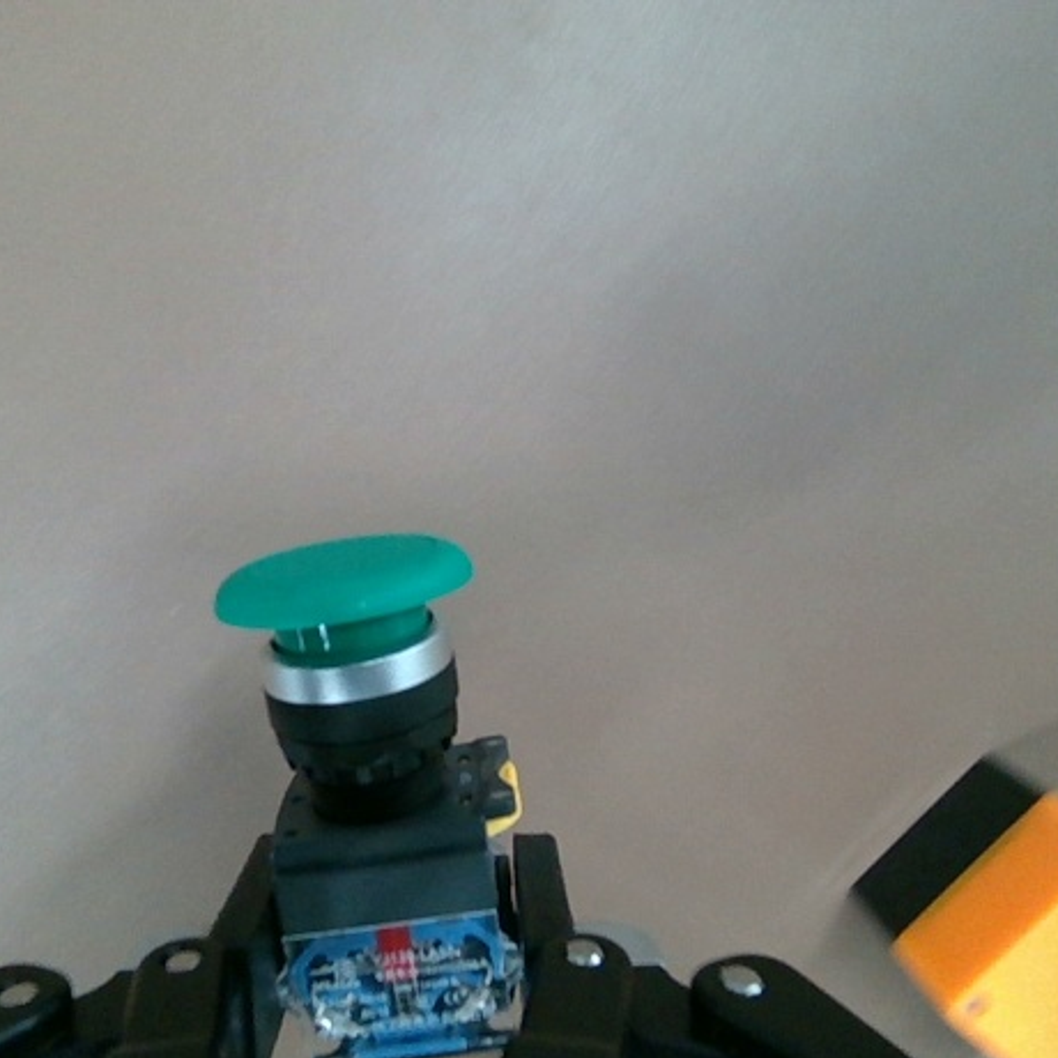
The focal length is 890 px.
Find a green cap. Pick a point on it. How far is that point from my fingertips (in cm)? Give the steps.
Where the fingertips would meet: pixel (404, 879), depth: about 16.4 cm
Green cap: pixel (348, 599), depth: about 12.5 cm
Forward = object depth - fingertip depth = 12.5 - 16.4 = -3.9 cm
Right of the fingertips: about -0.5 cm
Down from the fingertips: about -5.4 cm
Straight-line distance = sqrt(forward^2 + right^2 + down^2) = sqrt((-3.9)^2 + (-0.5)^2 + (-5.4)^2) = 6.7 cm
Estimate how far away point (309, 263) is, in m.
0.27
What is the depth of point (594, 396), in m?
0.28
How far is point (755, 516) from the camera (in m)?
0.29
